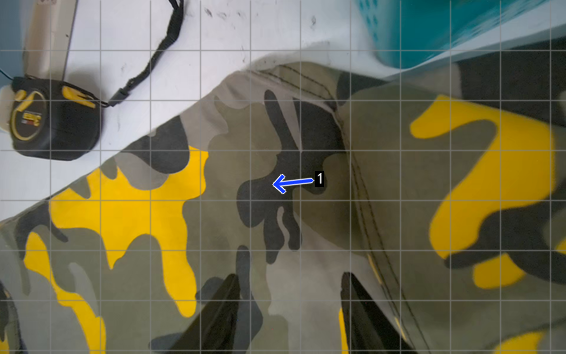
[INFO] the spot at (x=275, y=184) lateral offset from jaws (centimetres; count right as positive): -0.7
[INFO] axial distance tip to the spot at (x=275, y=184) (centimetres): 6.0
